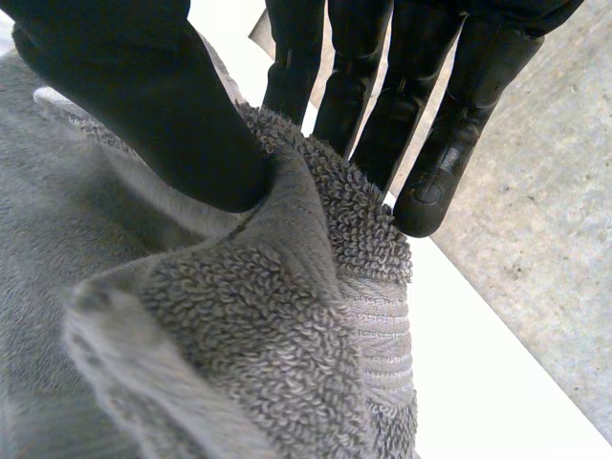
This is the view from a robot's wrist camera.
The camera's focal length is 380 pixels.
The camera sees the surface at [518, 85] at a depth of 604 millimeters.
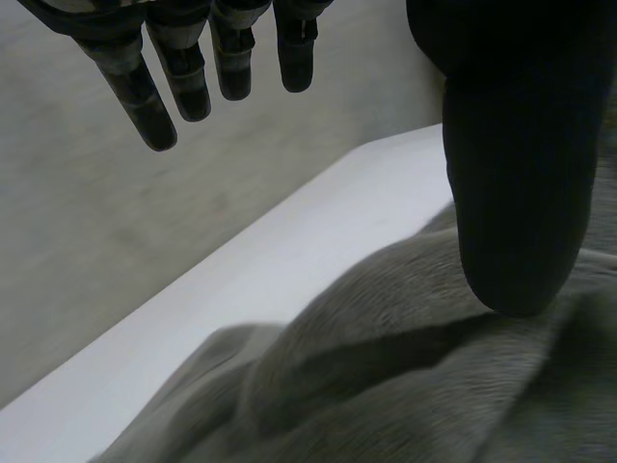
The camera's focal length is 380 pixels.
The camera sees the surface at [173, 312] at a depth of 534 millimeters.
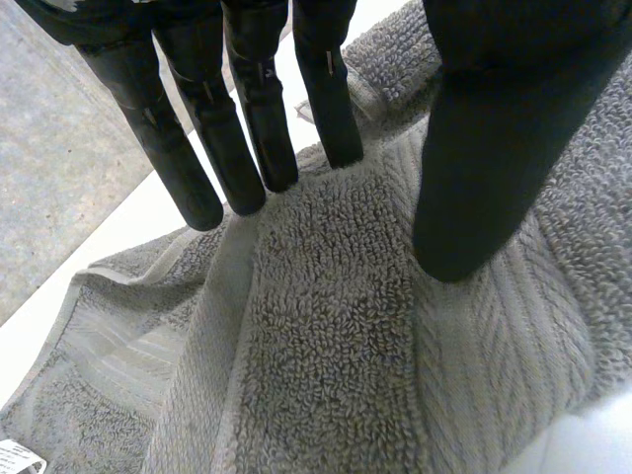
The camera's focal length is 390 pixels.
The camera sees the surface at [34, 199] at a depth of 463 millimeters.
